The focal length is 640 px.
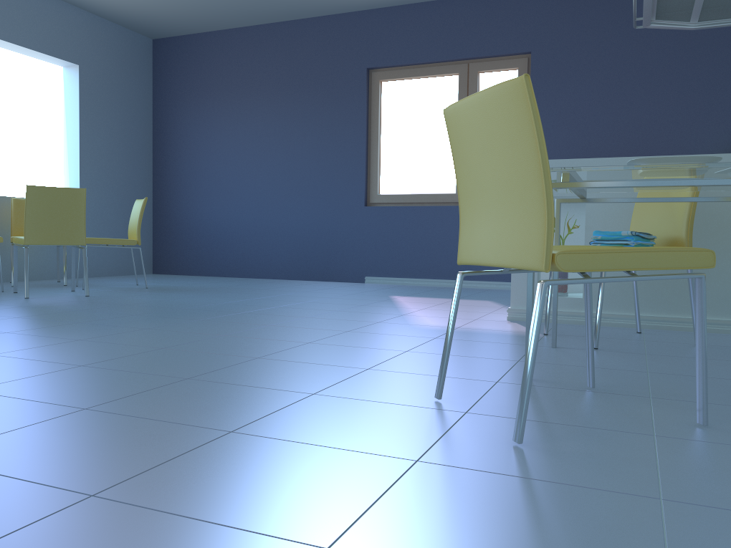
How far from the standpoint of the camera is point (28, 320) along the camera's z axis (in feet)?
9.50

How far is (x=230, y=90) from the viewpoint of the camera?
6.40m

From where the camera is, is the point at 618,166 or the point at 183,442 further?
the point at 618,166

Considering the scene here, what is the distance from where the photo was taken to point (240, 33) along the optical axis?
20.8 feet

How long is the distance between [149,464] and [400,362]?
1064 millimetres

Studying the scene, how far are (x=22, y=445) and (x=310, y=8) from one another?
5.37 metres

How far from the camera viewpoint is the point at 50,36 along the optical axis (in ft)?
18.3

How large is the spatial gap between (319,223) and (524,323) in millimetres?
3298

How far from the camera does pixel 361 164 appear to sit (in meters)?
5.88

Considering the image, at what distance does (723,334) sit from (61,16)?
578 centimetres

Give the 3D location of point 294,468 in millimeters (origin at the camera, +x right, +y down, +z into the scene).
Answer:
(-118, 327, 1066)

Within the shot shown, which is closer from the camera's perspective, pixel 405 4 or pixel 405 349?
pixel 405 349

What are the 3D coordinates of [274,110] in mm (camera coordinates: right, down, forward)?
(-894, -1598, 6216)

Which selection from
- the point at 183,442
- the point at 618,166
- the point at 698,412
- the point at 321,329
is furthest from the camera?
the point at 321,329

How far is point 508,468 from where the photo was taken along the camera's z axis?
1.08 meters

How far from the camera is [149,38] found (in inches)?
264

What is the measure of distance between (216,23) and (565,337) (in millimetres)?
5041

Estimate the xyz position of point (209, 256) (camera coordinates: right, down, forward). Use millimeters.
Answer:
(-1614, -186, 6579)

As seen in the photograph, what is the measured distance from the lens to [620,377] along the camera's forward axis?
1858 mm

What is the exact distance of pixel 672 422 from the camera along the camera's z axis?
1388mm

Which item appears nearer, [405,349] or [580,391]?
[580,391]

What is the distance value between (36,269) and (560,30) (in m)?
4.86

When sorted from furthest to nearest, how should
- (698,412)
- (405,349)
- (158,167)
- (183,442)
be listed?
(158,167) → (405,349) → (698,412) → (183,442)
